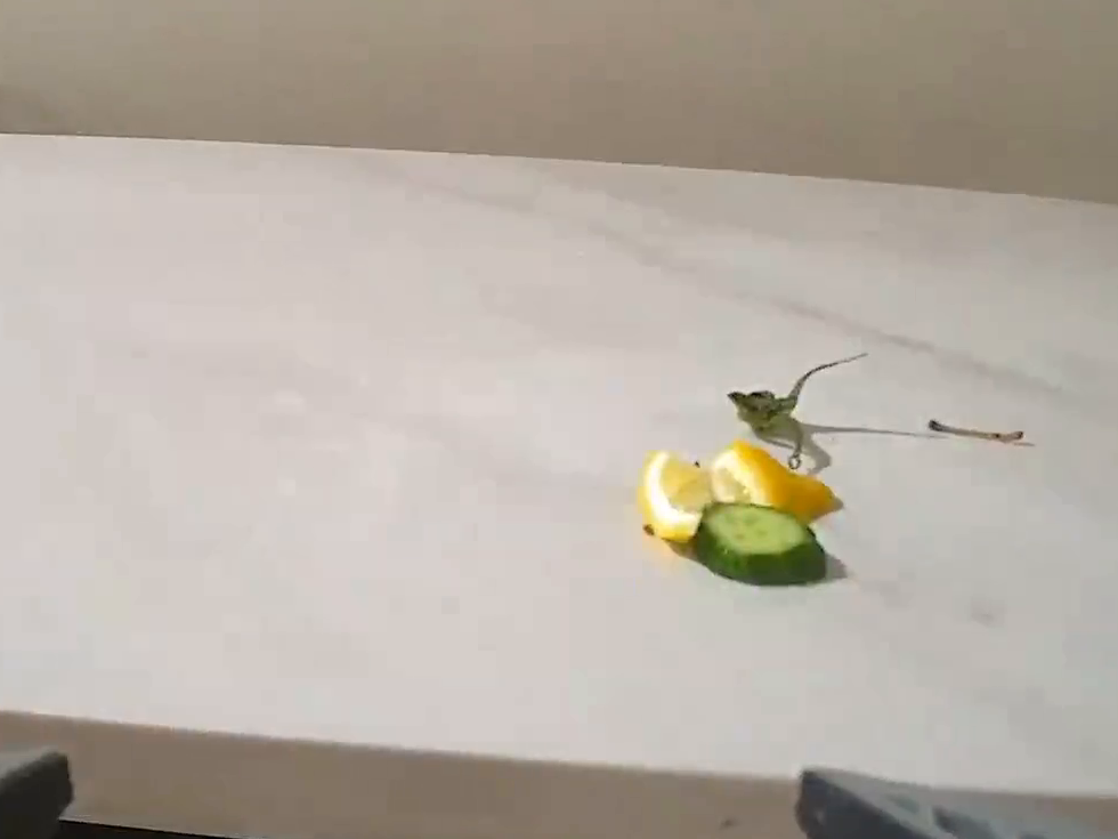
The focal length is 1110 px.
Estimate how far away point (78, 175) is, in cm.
72.7
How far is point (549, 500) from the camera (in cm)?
26.8
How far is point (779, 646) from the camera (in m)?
0.209
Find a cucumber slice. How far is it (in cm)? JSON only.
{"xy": [751, 542], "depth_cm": 23.6}
